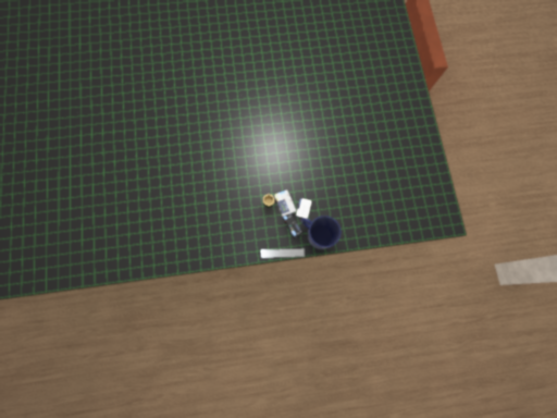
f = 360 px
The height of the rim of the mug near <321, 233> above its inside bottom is 8.4 cm.
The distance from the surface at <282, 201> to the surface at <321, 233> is 14.7 cm.
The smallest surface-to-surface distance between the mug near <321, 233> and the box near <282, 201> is 3.7 cm.
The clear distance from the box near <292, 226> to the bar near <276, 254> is 3.0 cm.
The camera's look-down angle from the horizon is 76°.
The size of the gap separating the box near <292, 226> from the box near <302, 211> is 1.3 cm.
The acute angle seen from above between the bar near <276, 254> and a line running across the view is 2°.
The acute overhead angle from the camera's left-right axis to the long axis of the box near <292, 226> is 62°.
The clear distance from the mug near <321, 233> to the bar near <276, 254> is 2.5 cm.
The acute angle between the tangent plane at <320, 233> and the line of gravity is 89°.
